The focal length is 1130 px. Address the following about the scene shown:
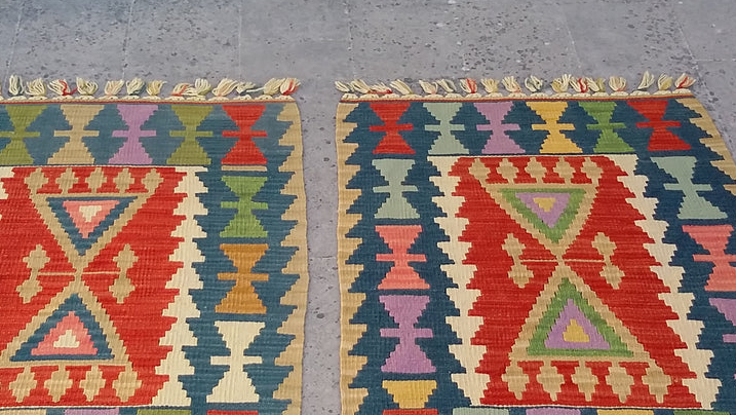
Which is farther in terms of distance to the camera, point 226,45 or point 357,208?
point 226,45

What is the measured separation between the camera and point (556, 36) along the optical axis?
3.53 m

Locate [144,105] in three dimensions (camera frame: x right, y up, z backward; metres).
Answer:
(-0.65, 0.29, -3.21)

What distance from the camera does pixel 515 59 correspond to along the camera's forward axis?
11.3 ft

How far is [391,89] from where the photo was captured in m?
3.29

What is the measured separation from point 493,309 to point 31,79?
1558 mm

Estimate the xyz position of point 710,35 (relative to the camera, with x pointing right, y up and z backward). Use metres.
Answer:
(1.06, 0.54, -3.56)

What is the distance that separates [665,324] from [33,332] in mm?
1474

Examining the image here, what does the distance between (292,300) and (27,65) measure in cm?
125

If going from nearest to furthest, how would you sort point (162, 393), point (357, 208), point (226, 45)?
point (162, 393) → point (357, 208) → point (226, 45)

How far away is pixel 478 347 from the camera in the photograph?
2.61 metres

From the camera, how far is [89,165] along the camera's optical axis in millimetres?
3010

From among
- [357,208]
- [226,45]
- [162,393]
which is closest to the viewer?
[162,393]

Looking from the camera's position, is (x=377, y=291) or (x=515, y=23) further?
(x=515, y=23)

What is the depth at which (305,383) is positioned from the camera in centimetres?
253

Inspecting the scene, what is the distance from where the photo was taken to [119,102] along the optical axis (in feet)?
10.5

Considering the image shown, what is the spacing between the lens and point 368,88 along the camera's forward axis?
3.28 metres

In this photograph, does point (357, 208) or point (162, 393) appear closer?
point (162, 393)

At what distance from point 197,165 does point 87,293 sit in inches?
20.7

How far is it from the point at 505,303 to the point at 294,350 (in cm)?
52

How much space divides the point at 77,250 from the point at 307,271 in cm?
58

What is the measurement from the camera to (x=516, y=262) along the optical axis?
2.80 m

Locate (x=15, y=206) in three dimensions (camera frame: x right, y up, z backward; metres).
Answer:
(-0.92, 0.00, -2.88)
